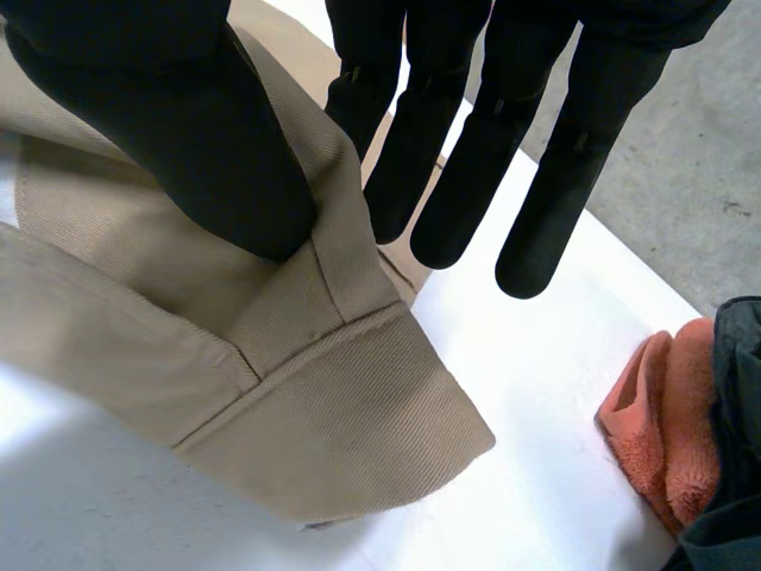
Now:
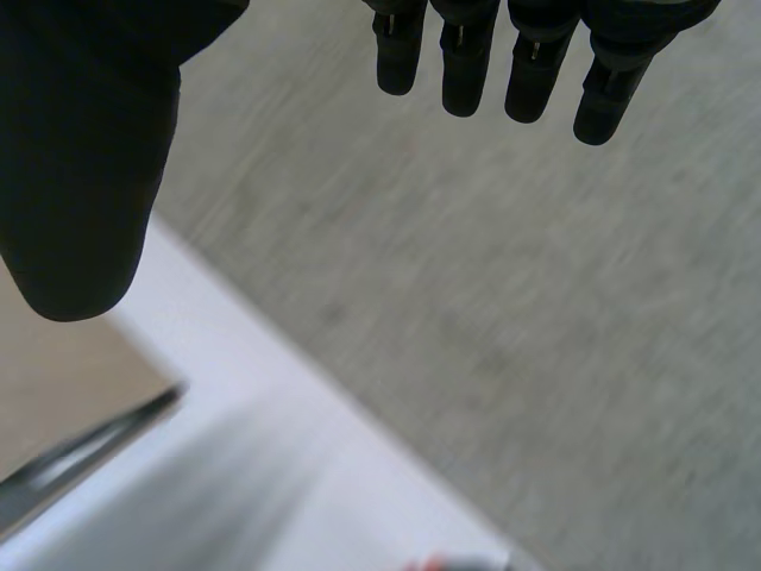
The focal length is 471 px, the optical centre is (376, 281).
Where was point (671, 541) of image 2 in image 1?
out of view
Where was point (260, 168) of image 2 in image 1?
out of view
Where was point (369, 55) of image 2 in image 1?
out of view
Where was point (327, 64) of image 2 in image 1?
out of view
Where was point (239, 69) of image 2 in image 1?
out of view
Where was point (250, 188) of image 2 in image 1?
out of view
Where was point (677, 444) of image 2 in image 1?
out of view
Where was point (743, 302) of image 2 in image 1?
out of view
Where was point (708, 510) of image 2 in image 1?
out of view
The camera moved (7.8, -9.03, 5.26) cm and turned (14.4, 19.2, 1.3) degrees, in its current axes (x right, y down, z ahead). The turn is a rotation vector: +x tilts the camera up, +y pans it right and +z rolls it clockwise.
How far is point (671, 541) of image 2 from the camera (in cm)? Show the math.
In image 1: out of view, so can't triangulate
Estimated depth ≈ 48.3 cm
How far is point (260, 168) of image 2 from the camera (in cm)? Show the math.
In image 1: out of view, so can't triangulate
Estimated depth ≈ 58.9 cm
